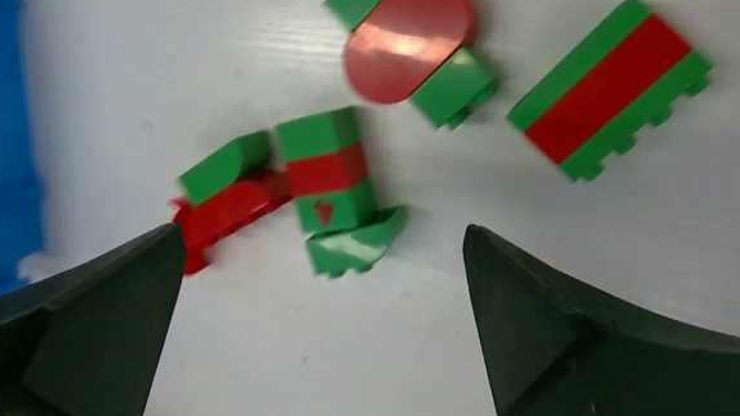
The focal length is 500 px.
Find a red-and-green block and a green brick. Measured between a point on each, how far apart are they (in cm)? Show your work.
Red-and-green block: pixel (619, 81), depth ≈ 18.8 cm
Green brick: pixel (625, 19), depth ≈ 18.4 cm
Offset in the image plane ≈ 2.2 cm
Depth offset = 18.8 − 18.4 = 0.4 cm
Straight-line distance = √(offset in the image plane² + depth offset²) = √(2.2² + 0.4²) = 2.2 cm
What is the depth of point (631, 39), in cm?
18.4
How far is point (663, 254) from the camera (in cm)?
22.3
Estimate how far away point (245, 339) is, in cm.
32.8
